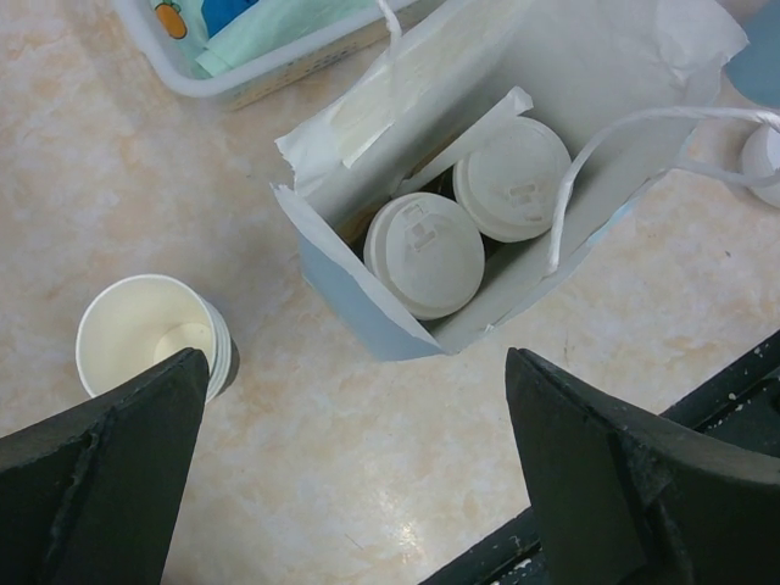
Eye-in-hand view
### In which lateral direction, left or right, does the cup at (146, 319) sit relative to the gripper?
Left.

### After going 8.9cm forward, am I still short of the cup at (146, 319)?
yes

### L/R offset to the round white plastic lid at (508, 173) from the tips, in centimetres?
Roughly 10.8cm right.

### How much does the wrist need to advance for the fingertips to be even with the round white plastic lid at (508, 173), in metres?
Roughly 0.223m ahead of the tips.

